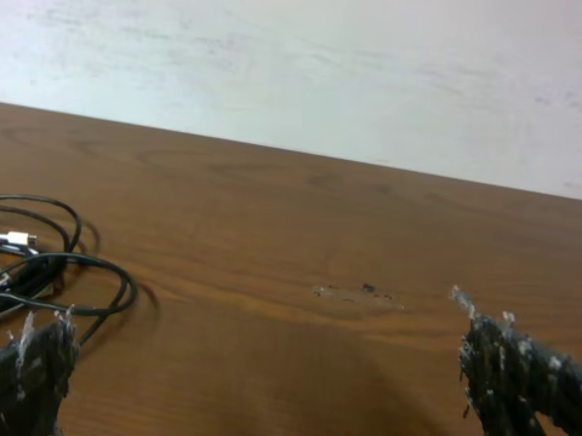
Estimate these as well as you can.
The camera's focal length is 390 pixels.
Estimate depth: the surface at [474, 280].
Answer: I'd estimate 40.5 cm.
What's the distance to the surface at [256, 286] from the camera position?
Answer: Close to 35.0 cm.
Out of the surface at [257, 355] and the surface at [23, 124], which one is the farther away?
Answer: The surface at [23, 124] is farther.
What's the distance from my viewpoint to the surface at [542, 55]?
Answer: Roughly 52.0 cm from the viewpoint.
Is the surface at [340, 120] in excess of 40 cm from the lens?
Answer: Yes.
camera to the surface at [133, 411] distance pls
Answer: Close to 23.7 cm.
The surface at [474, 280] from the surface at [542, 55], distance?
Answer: Best guess: 32.2 cm.
